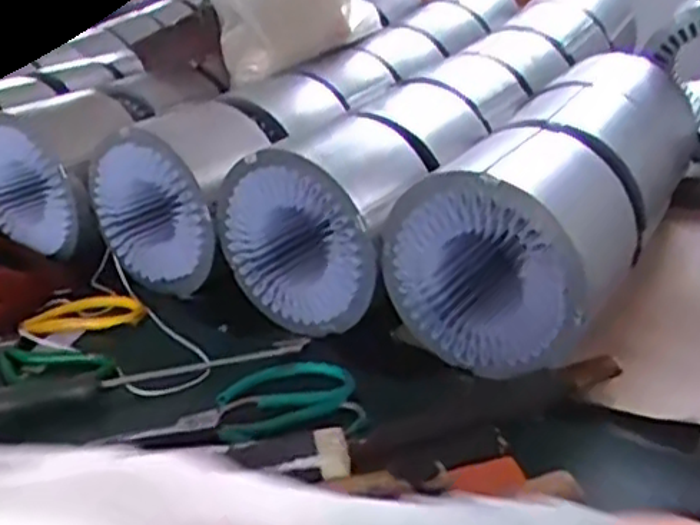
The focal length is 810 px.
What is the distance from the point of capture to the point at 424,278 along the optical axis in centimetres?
58.9

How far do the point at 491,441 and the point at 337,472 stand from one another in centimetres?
11.0

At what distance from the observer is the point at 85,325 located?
2.352ft

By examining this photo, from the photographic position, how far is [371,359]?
0.645 meters

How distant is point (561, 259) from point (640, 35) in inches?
26.22

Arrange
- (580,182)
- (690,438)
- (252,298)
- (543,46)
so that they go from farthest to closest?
(543,46) → (252,298) → (580,182) → (690,438)

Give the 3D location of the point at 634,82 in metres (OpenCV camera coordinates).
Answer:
(0.267, -0.169, 0.754)

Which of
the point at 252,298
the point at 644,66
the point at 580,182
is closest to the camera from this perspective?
the point at 580,182

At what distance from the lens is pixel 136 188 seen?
74.0cm

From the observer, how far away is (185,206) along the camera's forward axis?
2.310 feet

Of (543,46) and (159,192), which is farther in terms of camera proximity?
(543,46)

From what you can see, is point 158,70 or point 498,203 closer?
point 498,203

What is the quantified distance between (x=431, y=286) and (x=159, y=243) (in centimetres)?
28.6

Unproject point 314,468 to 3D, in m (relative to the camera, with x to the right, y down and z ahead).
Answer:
(-0.020, 0.117, 0.459)

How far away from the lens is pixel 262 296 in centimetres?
69.8

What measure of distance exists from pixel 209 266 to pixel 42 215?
21.2 centimetres

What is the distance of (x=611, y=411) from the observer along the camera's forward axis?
0.540 metres

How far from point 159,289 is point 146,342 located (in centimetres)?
8.2

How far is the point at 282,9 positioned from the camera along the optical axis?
0.930 meters

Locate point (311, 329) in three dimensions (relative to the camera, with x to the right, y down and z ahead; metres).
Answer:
(-0.033, 0.057, 0.685)

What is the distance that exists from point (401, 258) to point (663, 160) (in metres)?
0.281

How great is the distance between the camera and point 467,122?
794mm

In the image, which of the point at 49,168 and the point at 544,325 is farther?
the point at 49,168
